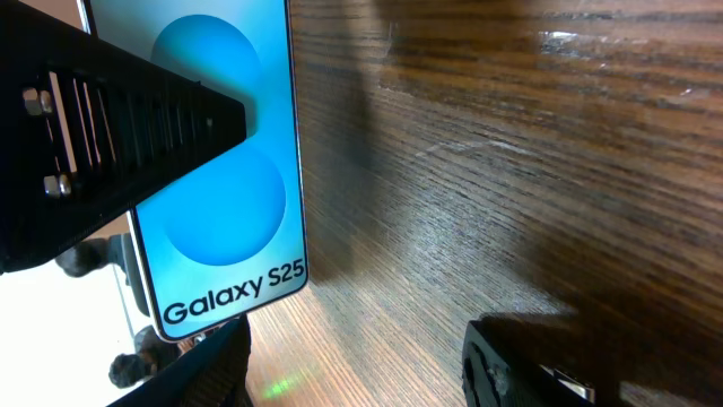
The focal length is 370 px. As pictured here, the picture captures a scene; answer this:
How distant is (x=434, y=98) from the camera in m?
0.09

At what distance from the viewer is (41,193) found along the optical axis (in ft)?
0.30

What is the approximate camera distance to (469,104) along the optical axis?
0.273ft

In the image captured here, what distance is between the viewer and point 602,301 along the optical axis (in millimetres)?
67

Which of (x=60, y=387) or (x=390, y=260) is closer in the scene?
(x=390, y=260)

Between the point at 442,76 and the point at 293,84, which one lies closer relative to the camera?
the point at 442,76

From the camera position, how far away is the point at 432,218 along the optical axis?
0.10 meters

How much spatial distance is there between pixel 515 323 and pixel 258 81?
116 mm

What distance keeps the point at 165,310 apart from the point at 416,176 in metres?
0.10

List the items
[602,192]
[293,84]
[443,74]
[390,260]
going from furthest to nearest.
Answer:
[293,84] > [390,260] > [443,74] > [602,192]

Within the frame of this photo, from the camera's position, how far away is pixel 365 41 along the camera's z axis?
110mm

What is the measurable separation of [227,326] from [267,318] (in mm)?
192

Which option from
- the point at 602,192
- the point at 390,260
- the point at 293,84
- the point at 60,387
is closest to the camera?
the point at 602,192

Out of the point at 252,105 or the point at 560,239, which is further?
the point at 252,105

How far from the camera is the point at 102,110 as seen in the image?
0.339 feet

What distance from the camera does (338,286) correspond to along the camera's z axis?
0.518 feet

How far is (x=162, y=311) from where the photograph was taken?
134mm

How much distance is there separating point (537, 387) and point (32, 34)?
127 mm

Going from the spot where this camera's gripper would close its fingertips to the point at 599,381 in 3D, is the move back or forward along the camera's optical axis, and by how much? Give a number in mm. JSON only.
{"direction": "back", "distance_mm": 24}

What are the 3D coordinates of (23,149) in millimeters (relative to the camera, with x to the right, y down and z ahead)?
(-81, -13, 88)

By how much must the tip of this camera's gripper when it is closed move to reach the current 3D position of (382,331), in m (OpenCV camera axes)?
(0.009, 0.013, 0.040)

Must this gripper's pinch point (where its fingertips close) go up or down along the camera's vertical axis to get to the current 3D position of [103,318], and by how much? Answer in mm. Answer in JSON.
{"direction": "down", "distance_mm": 797}

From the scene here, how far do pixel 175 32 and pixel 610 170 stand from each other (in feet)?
0.42

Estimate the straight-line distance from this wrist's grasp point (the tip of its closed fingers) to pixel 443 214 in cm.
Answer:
3.9

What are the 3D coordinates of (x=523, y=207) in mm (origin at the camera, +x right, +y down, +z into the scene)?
(35, 1, 77)

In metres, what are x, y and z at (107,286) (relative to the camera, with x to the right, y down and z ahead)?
(-1.798, 0.604, 2.610)

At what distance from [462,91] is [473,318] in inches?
2.25
